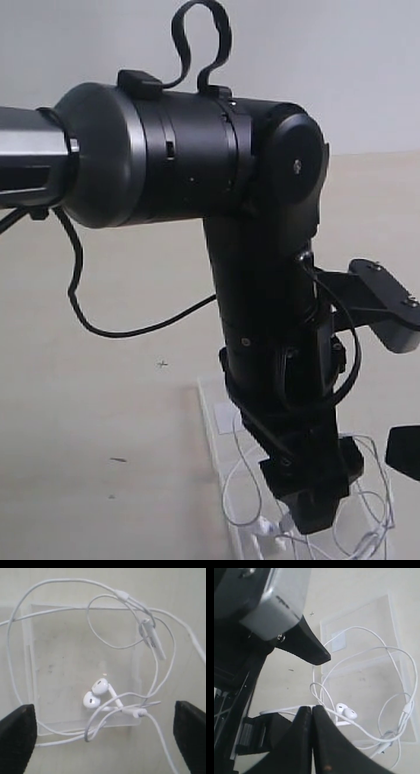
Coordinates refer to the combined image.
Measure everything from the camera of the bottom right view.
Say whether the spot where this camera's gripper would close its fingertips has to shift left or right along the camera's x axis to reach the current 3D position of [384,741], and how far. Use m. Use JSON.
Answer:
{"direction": "right", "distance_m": 0.057}

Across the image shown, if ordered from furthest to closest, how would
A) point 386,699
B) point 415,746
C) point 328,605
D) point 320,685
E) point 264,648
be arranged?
point 328,605 > point 320,685 > point 386,699 > point 415,746 > point 264,648

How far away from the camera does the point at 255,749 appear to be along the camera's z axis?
13.4cm

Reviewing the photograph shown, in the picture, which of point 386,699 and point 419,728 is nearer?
point 419,728

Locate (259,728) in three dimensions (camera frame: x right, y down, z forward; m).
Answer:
(-0.037, 0.038, 0.139)

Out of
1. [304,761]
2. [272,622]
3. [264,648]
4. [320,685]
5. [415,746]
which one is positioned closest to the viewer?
[304,761]

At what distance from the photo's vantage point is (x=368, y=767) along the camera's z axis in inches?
2.52

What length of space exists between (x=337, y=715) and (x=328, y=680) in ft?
0.203

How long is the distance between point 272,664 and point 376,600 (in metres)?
0.225

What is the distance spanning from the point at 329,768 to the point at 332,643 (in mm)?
270

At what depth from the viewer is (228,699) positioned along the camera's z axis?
139 millimetres

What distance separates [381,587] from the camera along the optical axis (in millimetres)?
292

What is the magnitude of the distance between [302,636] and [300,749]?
108mm

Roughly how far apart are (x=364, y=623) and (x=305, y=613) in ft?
0.431

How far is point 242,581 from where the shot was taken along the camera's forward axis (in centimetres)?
8.4

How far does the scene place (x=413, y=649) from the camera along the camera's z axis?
0.244 metres

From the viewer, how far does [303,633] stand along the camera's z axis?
0.541 feet

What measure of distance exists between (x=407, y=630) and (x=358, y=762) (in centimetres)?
22.3

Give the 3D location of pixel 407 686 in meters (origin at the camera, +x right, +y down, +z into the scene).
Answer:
(0.098, 0.016, 0.238)

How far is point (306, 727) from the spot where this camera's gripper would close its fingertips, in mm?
29

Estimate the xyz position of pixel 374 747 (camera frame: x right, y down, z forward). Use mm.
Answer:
(62, 83, 239)

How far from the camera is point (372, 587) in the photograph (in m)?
0.302

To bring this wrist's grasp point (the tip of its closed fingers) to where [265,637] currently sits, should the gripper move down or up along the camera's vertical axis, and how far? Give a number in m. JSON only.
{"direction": "up", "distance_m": 0.045}

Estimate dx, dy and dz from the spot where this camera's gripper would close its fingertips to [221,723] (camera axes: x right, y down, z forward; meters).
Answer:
(-0.055, 0.003, 0.008)

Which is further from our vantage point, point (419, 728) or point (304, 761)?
point (419, 728)

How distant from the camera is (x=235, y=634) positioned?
0.125 meters
